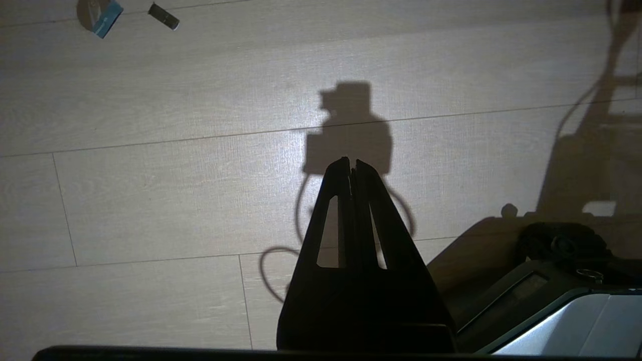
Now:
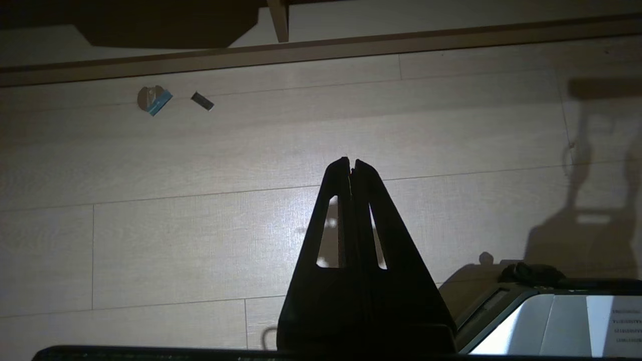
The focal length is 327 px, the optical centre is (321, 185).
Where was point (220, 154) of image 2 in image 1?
[195, 89]
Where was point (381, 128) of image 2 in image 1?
[397, 51]
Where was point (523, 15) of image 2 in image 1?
out of view
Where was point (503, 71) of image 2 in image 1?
out of view
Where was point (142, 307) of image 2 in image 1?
[129, 263]
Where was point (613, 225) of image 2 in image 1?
out of view
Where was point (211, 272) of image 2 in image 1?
[199, 227]
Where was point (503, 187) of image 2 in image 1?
[542, 128]
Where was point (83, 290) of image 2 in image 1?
[62, 246]
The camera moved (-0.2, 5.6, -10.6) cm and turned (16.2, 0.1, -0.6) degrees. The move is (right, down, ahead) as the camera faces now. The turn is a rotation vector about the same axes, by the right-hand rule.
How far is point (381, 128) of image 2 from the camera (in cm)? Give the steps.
Match in image 1: (397, 51)
Lens distortion: small
Corrected for the turn = (397, 51) rotated by (-16.2, -0.1, 0.6) degrees = (392, 151)
Disparity in y = 151 - 128 = 23 px
Pixels from centre = 151 - 185 = -34 px
Depth = (focal length × move down - pixels from centre × move ahead) / disparity = (327 × 5.6 - (-34) × (-10.6)) / 23 = (1831.2 - 360.4) / 23 = 1470.8 / 23 = 63.9 cm
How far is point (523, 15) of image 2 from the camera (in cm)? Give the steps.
Match in image 1: out of view, so can't triangulate
Depth ≈ 58.3 cm
